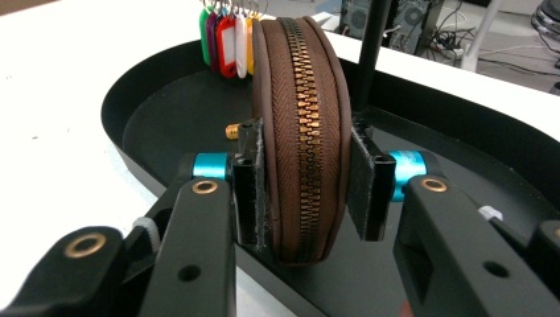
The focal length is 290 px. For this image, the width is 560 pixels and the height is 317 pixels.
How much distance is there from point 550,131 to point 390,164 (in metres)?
0.205

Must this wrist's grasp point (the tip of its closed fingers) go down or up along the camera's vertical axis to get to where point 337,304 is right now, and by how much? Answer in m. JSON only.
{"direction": "down", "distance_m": 0.057}

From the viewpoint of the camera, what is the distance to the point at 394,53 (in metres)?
0.318

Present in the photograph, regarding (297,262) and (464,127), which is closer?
(297,262)

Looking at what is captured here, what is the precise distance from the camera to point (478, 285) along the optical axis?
0.046 meters

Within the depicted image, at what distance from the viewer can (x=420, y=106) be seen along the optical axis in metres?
0.193

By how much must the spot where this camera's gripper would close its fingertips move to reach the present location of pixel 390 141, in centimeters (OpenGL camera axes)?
(6.5, 1.7, -8.0)

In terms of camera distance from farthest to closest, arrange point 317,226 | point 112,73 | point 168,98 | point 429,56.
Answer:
1. point 429,56
2. point 112,73
3. point 168,98
4. point 317,226

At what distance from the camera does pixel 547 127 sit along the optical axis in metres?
0.206

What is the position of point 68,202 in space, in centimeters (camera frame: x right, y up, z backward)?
(-12.4, -2.6, -16.6)

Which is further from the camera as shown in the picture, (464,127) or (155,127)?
(155,127)

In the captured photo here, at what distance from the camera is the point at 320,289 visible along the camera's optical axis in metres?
0.128

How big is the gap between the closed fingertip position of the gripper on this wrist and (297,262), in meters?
0.035

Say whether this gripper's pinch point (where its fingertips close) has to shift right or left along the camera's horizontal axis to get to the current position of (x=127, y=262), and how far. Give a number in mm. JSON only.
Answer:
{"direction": "left", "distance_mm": 38}

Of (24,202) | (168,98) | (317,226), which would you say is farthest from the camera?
(168,98)

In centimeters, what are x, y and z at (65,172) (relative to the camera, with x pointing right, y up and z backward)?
(-13.8, -0.9, -18.3)

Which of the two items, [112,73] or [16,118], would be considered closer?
[16,118]

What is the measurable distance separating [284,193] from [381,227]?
3.1 centimetres

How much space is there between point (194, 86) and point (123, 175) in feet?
0.334

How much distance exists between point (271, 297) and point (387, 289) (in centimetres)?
5.2

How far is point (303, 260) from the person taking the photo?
0.368 feet

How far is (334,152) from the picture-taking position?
0.091m

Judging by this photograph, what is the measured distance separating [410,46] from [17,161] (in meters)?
1.556

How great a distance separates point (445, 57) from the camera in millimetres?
1486

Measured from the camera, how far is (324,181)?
0.303 feet

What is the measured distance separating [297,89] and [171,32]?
0.309 m

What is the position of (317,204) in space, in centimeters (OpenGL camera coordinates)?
(1.2, -1.5, -9.4)
